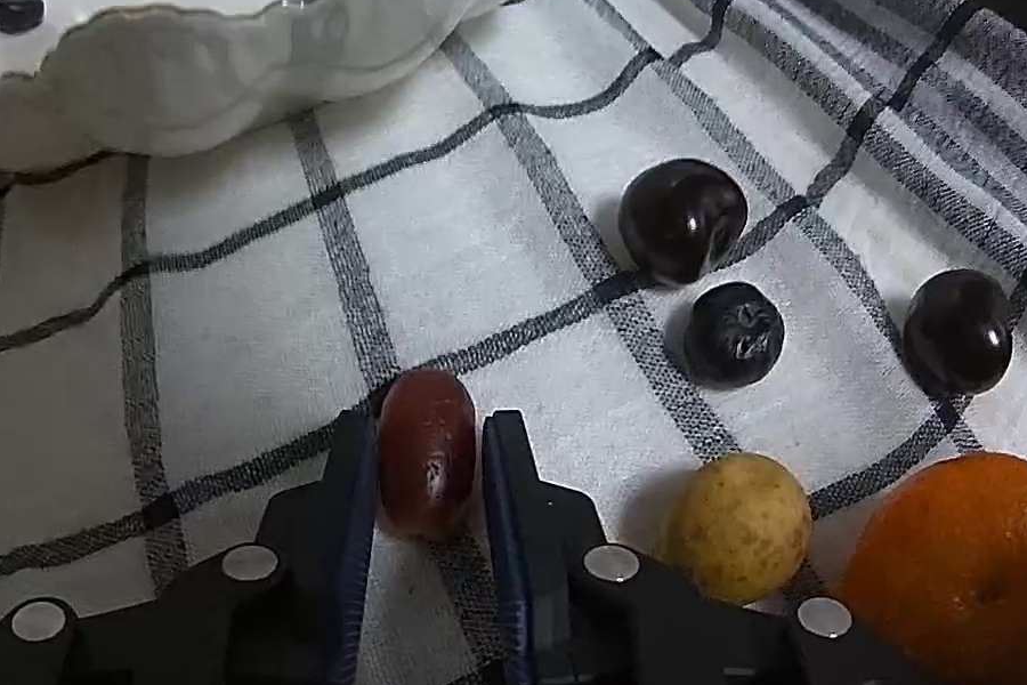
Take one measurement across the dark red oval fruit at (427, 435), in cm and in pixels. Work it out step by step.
Physical span ≈ 3.0 cm
Edge pixels: (427, 370), (427, 539)
Span in pixels = 539 − 370 = 169 px
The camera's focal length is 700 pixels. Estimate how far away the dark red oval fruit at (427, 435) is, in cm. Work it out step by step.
Depth = focal length × physical span / span in pixels = 700 × 3.0 / 169 = 12.4 cm
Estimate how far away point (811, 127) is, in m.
0.177
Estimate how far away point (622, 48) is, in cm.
19.9
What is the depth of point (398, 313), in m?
0.152
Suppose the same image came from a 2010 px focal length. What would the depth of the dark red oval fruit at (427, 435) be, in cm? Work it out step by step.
Depth = focal length × physical span / span in pixels = 2010 × 3.0 / 169 = 35.7 cm
